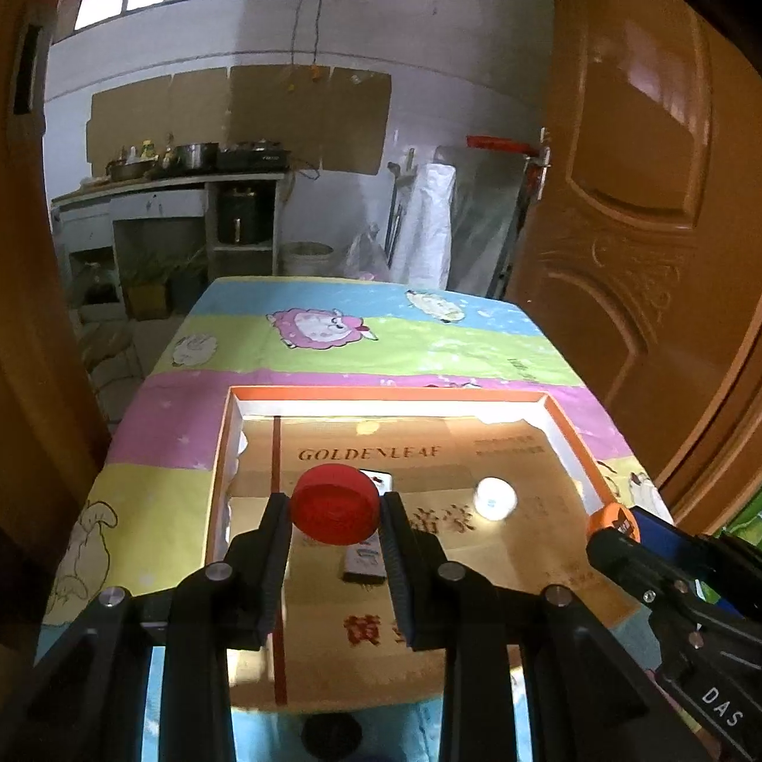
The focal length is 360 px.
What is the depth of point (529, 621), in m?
0.062
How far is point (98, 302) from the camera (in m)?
1.641
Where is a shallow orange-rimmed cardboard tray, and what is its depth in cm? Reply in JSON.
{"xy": [388, 392], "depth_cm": 29.7}
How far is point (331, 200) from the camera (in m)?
1.791
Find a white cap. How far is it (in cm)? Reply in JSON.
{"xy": [495, 499], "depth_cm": 23.3}
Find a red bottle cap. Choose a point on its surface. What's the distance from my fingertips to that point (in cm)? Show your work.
Where the fingertips would meet: pixel (335, 503), depth ≈ 13.1 cm
Red bottle cap: pixel (334, 504), depth ≈ 11.1 cm
Ahead = object depth − fingertip depth = 11.1 − 13.1 = -2.0 cm
Right of the fingertips ≈ 0.0 cm
Down from the fingertips ≈ -0.5 cm
Total distance = √(ahead² + right² + down²) = √((-2.0)² + 0.0² + (-0.5)²) = 2.1 cm
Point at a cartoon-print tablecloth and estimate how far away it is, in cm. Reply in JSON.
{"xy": [369, 345], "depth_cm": 40.9}
